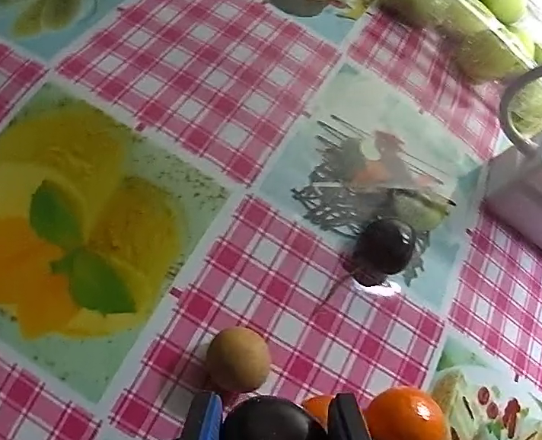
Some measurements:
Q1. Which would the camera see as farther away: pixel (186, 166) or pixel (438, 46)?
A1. Pixel (438, 46) is deeper.

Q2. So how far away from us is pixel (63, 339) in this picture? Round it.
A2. 17 cm.

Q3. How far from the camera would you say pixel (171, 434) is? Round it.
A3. 17 cm.

